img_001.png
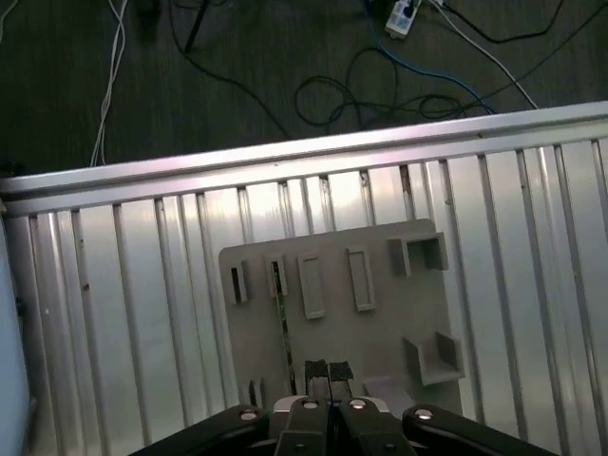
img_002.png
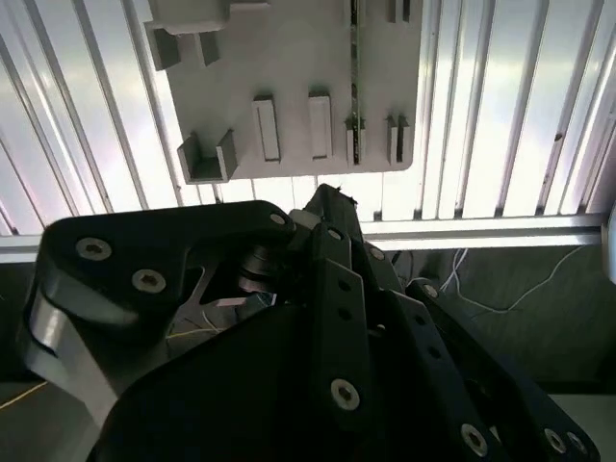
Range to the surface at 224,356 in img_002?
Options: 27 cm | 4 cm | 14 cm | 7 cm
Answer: 7 cm
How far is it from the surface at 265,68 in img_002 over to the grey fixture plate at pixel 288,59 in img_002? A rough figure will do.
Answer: 2 cm
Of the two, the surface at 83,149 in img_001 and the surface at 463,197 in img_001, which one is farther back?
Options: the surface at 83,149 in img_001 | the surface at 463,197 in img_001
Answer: the surface at 83,149 in img_001
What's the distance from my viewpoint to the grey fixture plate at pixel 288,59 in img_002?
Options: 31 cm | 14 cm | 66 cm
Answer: 31 cm
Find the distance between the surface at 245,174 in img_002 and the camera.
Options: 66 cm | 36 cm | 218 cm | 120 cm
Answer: 36 cm
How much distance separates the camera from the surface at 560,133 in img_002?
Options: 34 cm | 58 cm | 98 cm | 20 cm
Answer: 34 cm
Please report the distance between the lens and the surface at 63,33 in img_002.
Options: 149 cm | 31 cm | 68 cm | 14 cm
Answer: 31 cm
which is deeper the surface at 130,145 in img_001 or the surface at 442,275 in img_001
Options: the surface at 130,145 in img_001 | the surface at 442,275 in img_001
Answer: the surface at 130,145 in img_001
